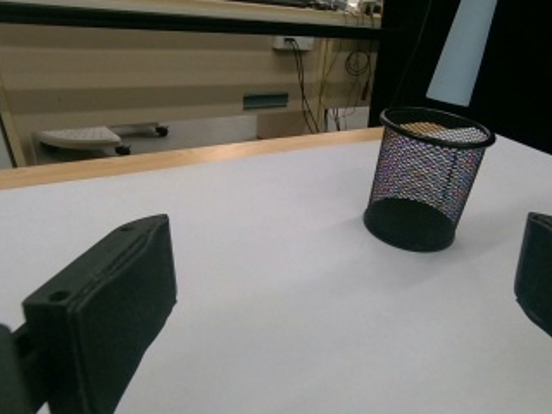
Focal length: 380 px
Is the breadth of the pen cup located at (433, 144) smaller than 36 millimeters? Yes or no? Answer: no
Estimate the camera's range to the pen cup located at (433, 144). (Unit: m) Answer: 0.264 meters
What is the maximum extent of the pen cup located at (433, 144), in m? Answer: 0.126 meters
